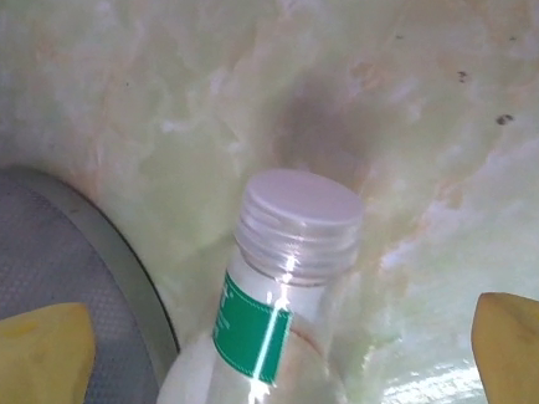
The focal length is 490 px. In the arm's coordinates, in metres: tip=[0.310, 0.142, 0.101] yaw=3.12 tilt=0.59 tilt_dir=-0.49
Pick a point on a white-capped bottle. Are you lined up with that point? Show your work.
White-capped bottle: pixel (253, 374)
Where the gripper would land: (409, 196)
Gap right in the image: about -0.034 m
Gap up in the image: about -0.049 m
Image right, in the arm's axes = (cos(yaw), sin(yaw)) = (cos(3.12), sin(3.12)) = (-1.000, 0.022)
Image up, in the arm's axes = (-sin(yaw), cos(yaw)) = (-0.022, -1.000)
Move = gap right * image right + gap up * image up = -0.034 * (-1.000, 0.022) + (-0.049) * (-0.022, -1.000) = (0.035, 0.048) m
Goal = tip + move = (0.310, 0.142) + (0.035, 0.048) = (0.345, 0.190) m
Length of the move = sqrt(0.035^2 + 0.048^2) = 0.059 m
Lined up (within 0.02 m)? 0.059 >= 0.02, so no
